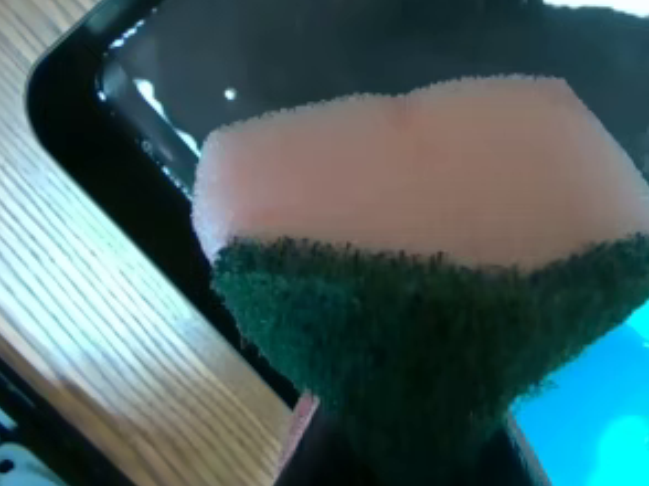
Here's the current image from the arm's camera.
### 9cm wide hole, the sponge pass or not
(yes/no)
yes

